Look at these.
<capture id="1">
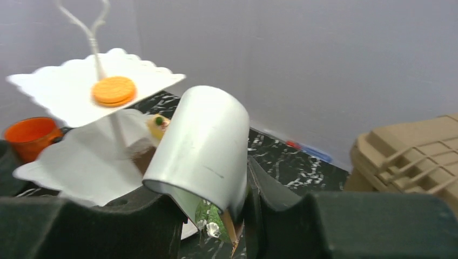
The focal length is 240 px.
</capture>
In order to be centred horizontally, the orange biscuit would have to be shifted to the right.
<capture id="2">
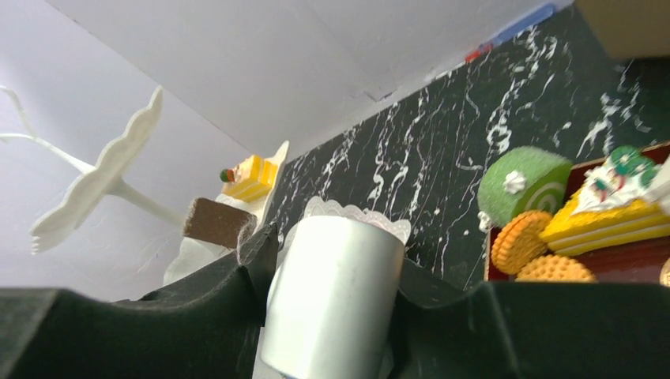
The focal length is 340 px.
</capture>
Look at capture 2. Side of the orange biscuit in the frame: right.
